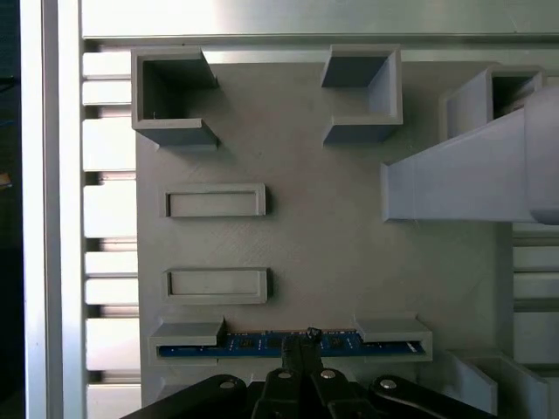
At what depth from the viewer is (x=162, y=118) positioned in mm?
183

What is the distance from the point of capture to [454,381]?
0.19 m

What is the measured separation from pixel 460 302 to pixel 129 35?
24.9 cm

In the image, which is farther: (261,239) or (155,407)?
(261,239)

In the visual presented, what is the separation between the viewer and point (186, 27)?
0.20 meters

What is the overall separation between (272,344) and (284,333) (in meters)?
0.01

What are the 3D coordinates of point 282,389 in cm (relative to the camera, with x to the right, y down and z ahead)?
(0.1, 5.1, 10.1)

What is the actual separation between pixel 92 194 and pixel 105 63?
0.08 metres

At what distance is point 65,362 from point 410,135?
24.1 centimetres

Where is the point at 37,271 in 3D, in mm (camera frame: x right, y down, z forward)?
(-142, 34, 202)

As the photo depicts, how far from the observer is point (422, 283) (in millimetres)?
198

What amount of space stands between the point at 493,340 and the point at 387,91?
0.15 m

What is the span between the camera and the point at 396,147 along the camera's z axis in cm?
19.7

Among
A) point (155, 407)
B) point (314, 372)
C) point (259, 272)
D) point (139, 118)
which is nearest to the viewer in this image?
point (155, 407)

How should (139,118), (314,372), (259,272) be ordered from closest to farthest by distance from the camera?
(314,372) → (139,118) → (259,272)

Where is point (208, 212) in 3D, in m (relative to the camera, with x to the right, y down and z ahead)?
(-0.038, -0.001, 0.188)

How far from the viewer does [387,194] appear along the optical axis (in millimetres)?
193

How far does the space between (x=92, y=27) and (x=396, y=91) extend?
17.9 cm

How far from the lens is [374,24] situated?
20.1 centimetres

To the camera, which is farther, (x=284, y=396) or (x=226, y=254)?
(x=226, y=254)

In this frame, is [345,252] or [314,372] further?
[345,252]

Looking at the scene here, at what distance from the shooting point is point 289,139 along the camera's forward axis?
196 millimetres

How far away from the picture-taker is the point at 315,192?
0.645ft
